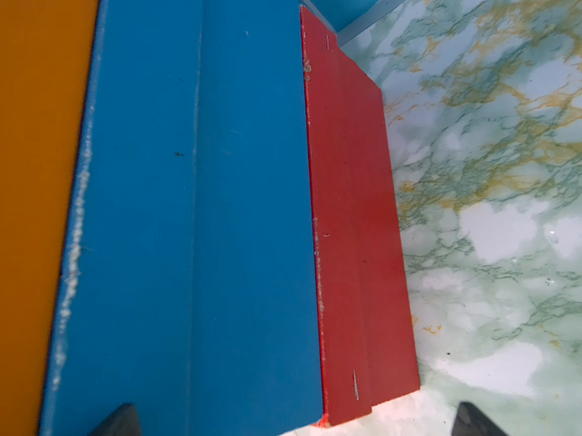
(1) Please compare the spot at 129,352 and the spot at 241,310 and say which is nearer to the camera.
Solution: Looks like the spot at 129,352.
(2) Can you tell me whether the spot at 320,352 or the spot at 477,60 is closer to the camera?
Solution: The nearer one is the spot at 320,352.
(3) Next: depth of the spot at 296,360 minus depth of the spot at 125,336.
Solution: The spot at 296,360 is farther by 5.5 cm.
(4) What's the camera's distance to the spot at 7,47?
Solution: Roughly 10.3 cm from the viewpoint.
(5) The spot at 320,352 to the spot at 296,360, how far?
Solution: My estimate is 1.7 cm.
